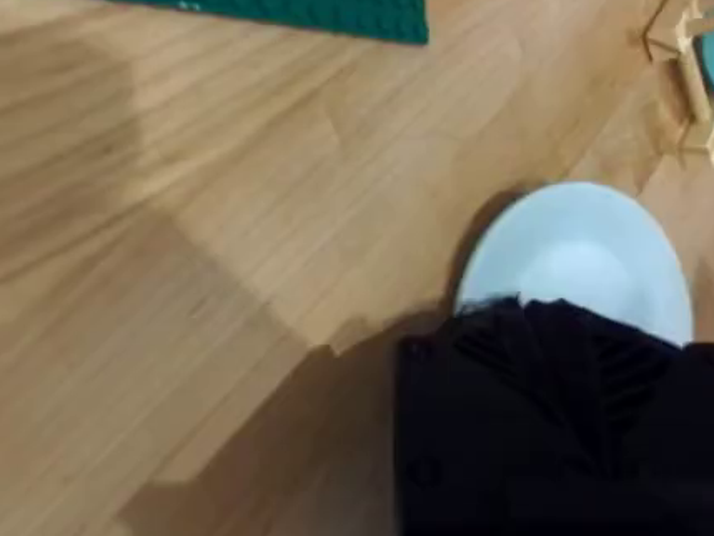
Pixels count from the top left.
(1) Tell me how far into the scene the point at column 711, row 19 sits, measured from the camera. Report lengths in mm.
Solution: It's 288 millimeters away.
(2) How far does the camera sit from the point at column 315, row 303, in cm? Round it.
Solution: Somewhere near 16 centimeters.
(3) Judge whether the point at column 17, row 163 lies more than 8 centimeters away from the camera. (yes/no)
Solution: Yes
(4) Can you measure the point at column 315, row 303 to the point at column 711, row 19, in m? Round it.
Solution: Approximately 0.26 meters.
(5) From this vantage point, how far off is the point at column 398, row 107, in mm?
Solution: I'd estimate 185 millimeters.
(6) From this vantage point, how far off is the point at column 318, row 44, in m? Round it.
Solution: 0.17 meters, roughly.
